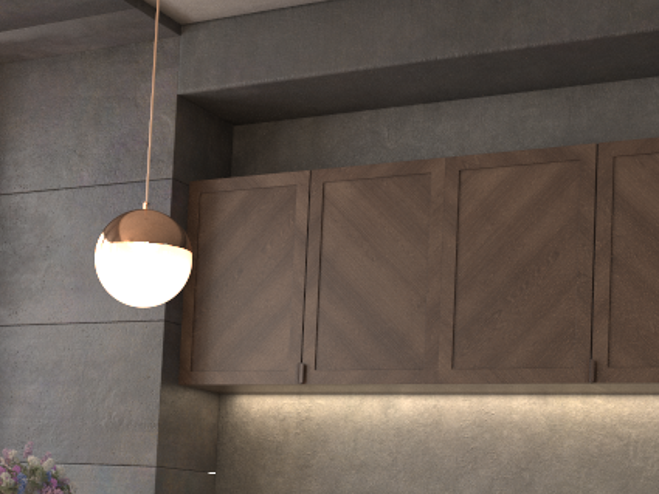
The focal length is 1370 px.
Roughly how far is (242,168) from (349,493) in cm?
153

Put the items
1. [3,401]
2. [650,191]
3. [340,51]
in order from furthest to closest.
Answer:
[3,401] > [340,51] > [650,191]

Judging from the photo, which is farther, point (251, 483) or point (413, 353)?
point (251, 483)

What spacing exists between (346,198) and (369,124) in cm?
54

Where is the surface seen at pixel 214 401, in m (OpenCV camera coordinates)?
(-0.50, 0.67, 5.92)

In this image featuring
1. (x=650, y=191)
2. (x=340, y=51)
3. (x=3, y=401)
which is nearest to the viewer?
(x=650, y=191)

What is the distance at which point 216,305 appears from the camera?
566cm

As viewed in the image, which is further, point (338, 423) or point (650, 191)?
point (338, 423)

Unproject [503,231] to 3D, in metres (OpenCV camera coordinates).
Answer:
(0.63, -0.05, 5.20)

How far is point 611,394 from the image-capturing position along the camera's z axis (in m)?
5.25

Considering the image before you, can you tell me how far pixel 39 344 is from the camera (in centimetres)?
583

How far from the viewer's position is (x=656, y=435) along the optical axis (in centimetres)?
515

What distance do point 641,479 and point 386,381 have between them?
3.25ft

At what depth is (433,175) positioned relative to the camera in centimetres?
535

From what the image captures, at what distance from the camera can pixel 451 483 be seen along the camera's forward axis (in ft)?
17.8

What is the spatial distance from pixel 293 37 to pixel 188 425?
5.37 ft

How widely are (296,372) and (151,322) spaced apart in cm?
66

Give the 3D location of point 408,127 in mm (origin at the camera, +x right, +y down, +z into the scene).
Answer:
(319, -486, 5834)

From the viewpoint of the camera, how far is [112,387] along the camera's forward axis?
5622 mm

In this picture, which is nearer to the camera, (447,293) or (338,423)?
(447,293)

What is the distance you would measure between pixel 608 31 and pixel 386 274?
1172mm

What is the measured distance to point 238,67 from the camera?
5664 mm

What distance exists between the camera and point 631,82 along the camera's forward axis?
18.0 feet
